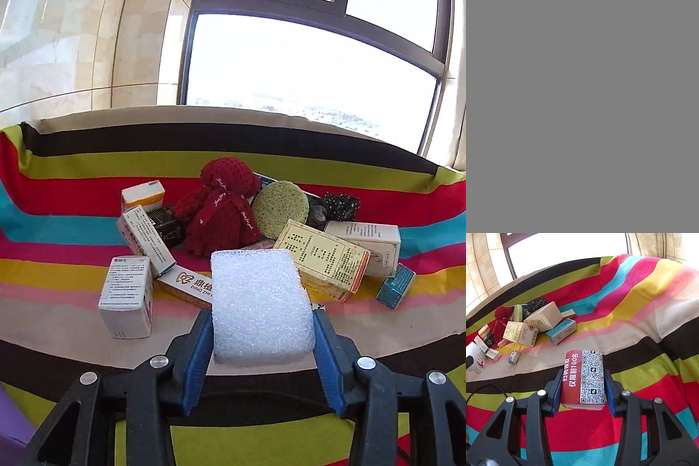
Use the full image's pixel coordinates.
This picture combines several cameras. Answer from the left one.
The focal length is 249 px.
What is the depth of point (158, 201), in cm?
27.1
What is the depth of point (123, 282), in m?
0.176
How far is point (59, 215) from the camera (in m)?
0.288
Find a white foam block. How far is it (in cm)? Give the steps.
Location: (261, 303)
Endpoints: (212, 310), (311, 305)
Size in pixels = √((311 - 212)² + (310 - 305)²) = 99 px
True size ≈ 4.8 cm
Distance from the camera = focal length · true size / size in pixels = 249 · 4.8 / 99 = 12.1 cm
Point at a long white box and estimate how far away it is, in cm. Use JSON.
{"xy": [187, 288], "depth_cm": 22.2}
